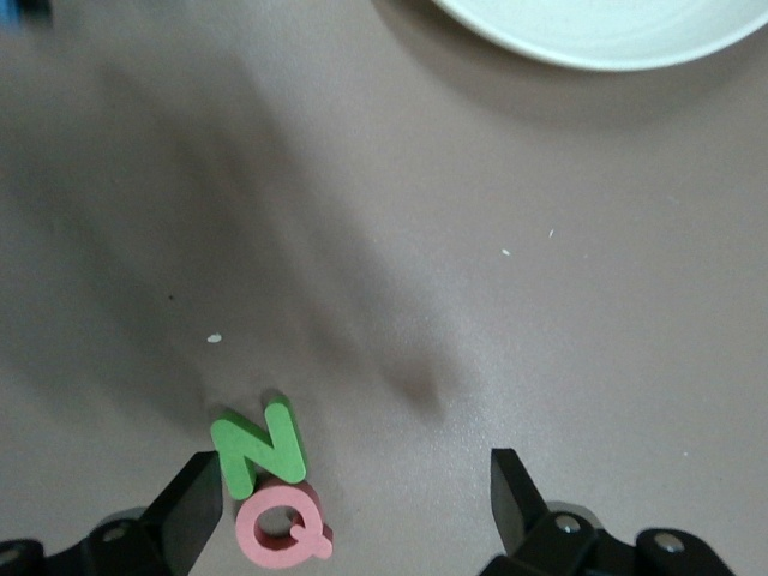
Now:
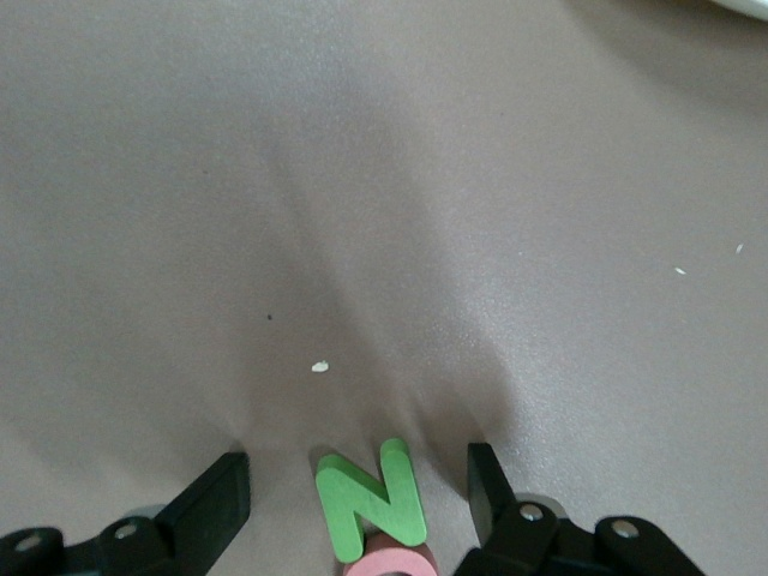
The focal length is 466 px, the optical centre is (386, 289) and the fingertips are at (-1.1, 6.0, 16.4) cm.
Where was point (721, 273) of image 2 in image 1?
[539, 252]
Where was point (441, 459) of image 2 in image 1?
[318, 410]
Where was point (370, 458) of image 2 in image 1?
[257, 412]
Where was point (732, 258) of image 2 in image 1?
[547, 241]
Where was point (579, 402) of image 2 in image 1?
[451, 365]
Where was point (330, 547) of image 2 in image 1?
[228, 490]
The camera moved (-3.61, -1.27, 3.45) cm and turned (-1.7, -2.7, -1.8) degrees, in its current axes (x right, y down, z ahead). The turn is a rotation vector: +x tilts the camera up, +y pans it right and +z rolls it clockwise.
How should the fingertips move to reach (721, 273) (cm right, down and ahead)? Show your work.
In image 1: (539, 252)
Lens distortion: small
With the camera's turn undone = (539, 252) rotated by (1.7, 2.7, 1.8) degrees = (566, 243)
Shift in x = 566 − 721 = -155 px
Pixels from centre = 566 − 386 = 180 px
Depth = (focal length × move right − pixels from centre × move ahead) ÷ shift = (466 × (-3.61) − 180 × 3.45) ÷ (-155) = (-1682.26 − 621) ÷ (-155) = -2303.26 ÷ (-155) = 14.9 cm
Right of the camera ≈ 10.9 cm
Down from the camera ≈ -0.5 cm
From the fingertips = (right, down, depth) − fingertips = (10.9, -0.5, 14.9) − (-1.1, 6.0, 16.4) = (12.0, -6.5, -1.5) cm
Between the fingers? no
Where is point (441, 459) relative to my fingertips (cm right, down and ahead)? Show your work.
In image 1: (318, 410)
Lens distortion: small
With the camera's turn undone = (318, 410) rotated by (1.7, 2.7, 1.8) degrees = (337, 393)
Shift in x = 337 − 441 = -104 px
Pixels from centre = 337 − 386 = -49 px
Depth = (focal length × move right − pixels from centre × move ahead) ÷ shift = (466 × (-3.61) − (-49) × 3.45) ÷ (-104) = (-1682.26 − (-169.05)) ÷ (-104) = -1513.21 ÷ (-104) = 14.6 cm
Right of the camera = (x − centre x) × depth ÷ focal length = (441 − 386) × 14.6 ÷ 466 = 1.7 cm
Down from the camera = (y − centre y) × depth ÷ focal length = (459 − 289) × 14.6 ÷ 466 = 5.3 cm
From the fingertips = (right, down, depth) − fingertips = (1.7, 5.3, 14.6) − (-1.1, 6.0, 16.4) = (2.8, -0.7, -1.8) cm
Between the fingers? maybe
